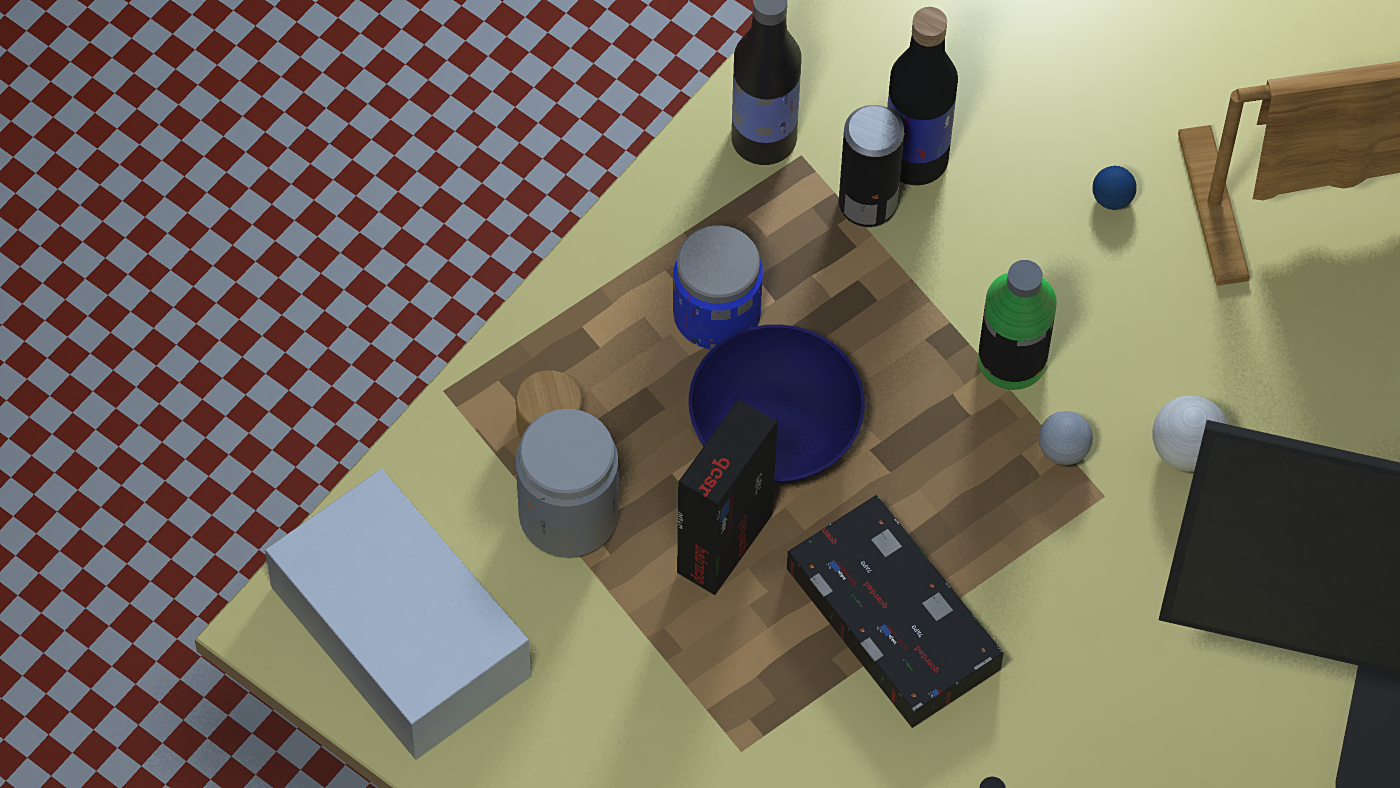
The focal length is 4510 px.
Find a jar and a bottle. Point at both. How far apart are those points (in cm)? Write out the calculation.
Jar: at (716, 285), depth ≈ 392.8 cm
Bottle: at (924, 98), depth ≈ 396.1 cm
Difference in the image plane ≈ 24.6 cm
Depth difference = 396.1 - 392.8 = 3.3 cm
Total distance = √(difference in the image plane² + depth difference²) = √(24.6² + 3.3²) = 24.8 cm
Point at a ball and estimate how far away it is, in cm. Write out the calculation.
Pixel: (1065, 438)
Opposite edges: (1038, 438), (1092, 438)
Span in the image = 1092 - 1038 = 54 px
Physical span ≈ 4.7 cm
Depth = focal length · physical span / span in the image = 4510 · 4.7 / 54 = 392.5 cm
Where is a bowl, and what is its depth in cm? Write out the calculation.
Pixel: (785, 392)
Opposite edges: (702, 359), (854, 438)
Span in the image = √((854 - 702)² + (438 - 359)²) = 171 px
Physical span ≈ 15.1 cm
Depth = focal length · physical span / span in the image = 4510 · 15.1 / 171 = 398.3 cm
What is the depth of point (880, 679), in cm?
384.7
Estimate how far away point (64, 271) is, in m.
4.812
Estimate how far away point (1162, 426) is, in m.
3.920
